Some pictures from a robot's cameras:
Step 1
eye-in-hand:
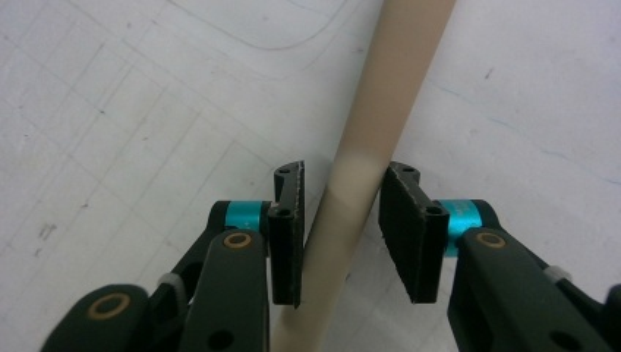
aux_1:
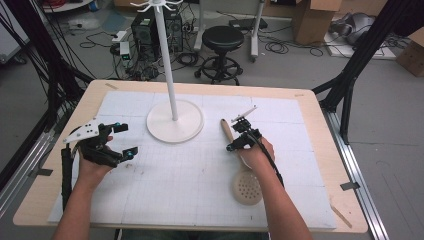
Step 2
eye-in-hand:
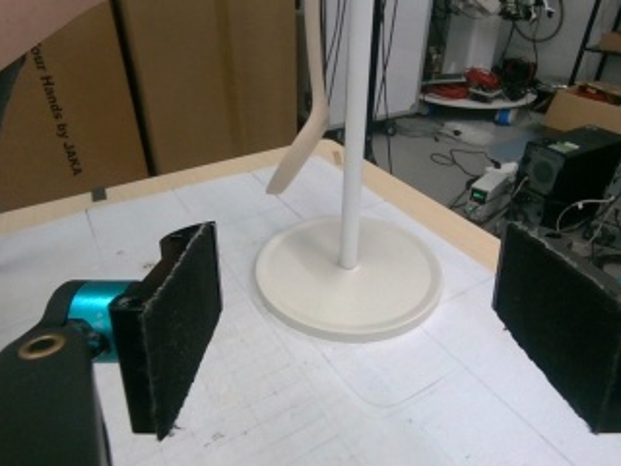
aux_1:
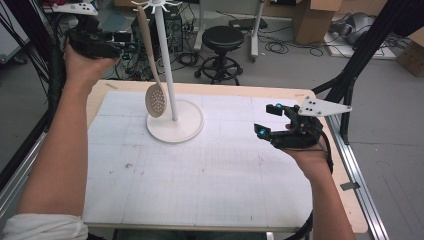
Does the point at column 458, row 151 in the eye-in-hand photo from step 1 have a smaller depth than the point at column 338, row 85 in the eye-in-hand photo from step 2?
Yes.
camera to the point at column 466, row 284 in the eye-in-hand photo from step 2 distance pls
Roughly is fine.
18 inches.
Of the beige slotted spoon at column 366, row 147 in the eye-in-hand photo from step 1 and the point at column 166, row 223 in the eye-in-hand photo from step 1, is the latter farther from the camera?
Yes.
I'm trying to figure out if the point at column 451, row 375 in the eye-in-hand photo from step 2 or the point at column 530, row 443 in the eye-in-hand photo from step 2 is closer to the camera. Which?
The point at column 530, row 443 in the eye-in-hand photo from step 2.
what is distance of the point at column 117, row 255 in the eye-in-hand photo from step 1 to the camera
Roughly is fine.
5 inches.
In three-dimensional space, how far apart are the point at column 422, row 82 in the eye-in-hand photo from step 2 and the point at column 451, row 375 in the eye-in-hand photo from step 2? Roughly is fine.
114 inches.
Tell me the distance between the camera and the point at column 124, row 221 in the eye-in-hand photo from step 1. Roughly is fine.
5 inches.
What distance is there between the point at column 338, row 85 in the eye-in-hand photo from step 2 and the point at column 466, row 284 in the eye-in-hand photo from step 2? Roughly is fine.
71 inches.
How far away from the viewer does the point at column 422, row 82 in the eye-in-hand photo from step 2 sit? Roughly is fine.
115 inches.
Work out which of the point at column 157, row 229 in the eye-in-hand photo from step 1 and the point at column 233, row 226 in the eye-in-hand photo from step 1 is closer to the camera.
The point at column 233, row 226 in the eye-in-hand photo from step 1.
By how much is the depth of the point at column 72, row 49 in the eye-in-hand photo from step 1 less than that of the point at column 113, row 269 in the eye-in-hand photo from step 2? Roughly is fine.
14 inches.
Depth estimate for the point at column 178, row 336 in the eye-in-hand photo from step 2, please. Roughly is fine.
3 inches.
